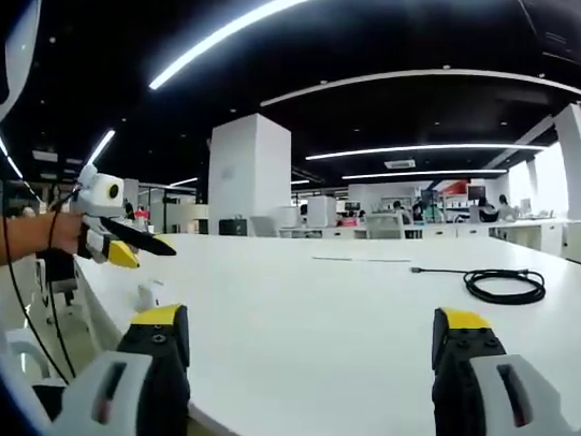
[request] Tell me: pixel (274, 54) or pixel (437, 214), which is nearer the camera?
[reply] pixel (274, 54)
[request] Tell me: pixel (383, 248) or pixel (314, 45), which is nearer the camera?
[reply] pixel (383, 248)
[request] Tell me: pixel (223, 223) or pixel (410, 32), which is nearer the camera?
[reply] pixel (410, 32)
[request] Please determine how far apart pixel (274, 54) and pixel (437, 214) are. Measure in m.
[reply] ~5.37 m
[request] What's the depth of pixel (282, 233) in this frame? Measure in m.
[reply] ~2.93 m
